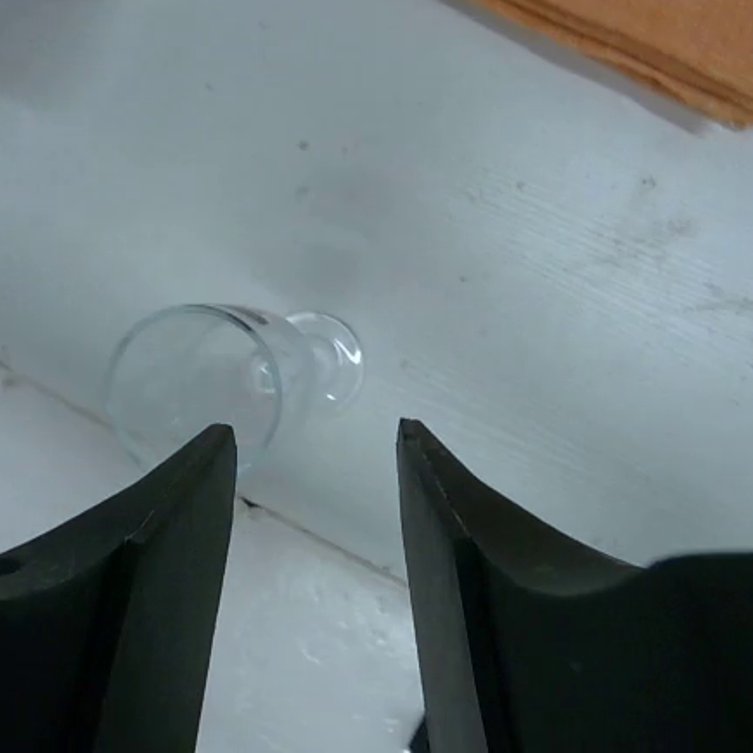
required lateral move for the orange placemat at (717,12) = right
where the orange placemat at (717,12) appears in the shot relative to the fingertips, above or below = above
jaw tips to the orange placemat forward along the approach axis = 28.5cm
